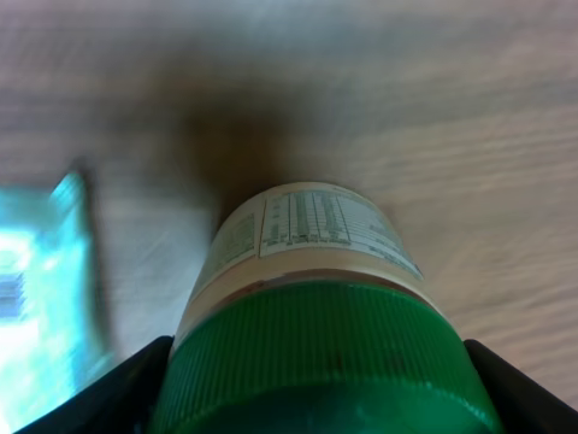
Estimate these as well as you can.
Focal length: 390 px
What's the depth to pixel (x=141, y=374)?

3.0 inches

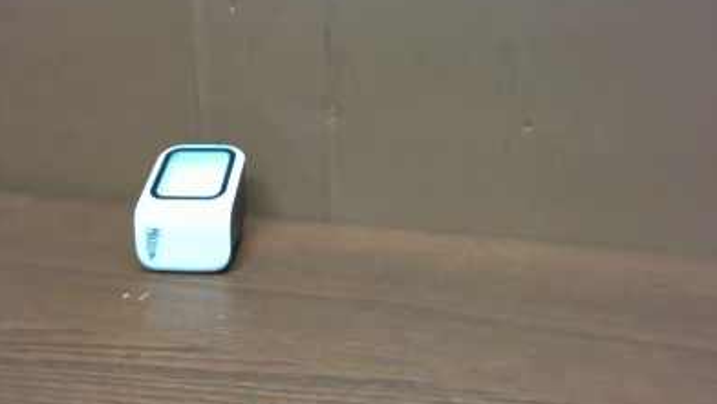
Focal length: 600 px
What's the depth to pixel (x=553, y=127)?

22.7 inches

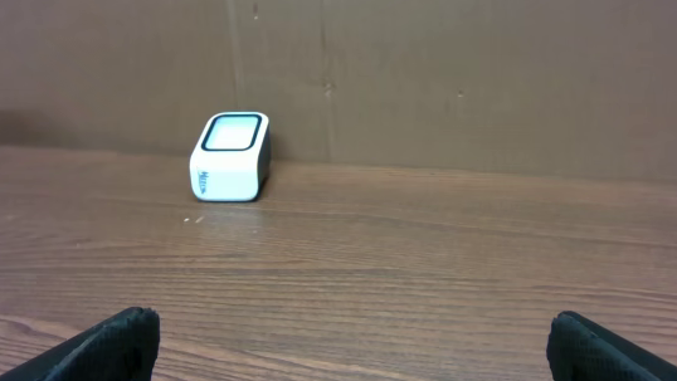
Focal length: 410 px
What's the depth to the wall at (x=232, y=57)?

24.3 inches

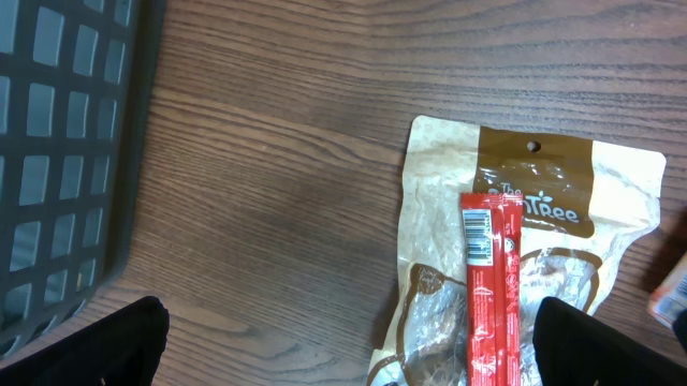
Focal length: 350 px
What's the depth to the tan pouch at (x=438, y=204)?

8.6 inches

